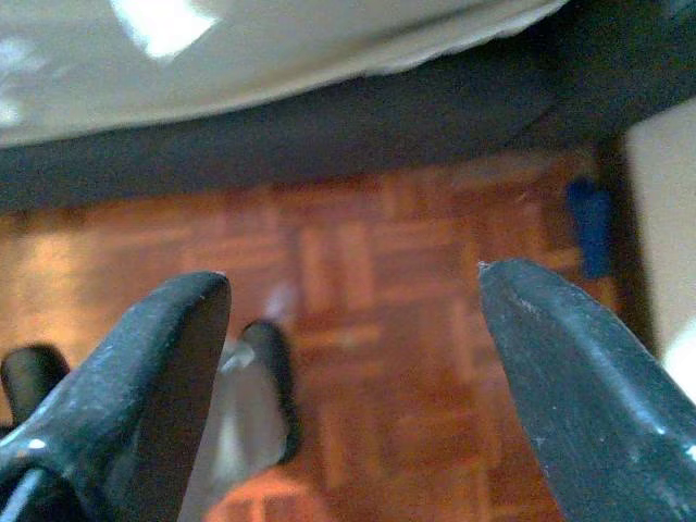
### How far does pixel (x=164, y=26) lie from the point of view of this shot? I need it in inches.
11.5 in

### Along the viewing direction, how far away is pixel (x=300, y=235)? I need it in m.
0.683 m

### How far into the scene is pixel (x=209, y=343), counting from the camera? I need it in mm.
85 mm

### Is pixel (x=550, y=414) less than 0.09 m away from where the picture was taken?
yes

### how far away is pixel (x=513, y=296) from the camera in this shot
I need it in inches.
3.3 in

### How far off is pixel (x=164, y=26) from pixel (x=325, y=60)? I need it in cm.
11.8 cm

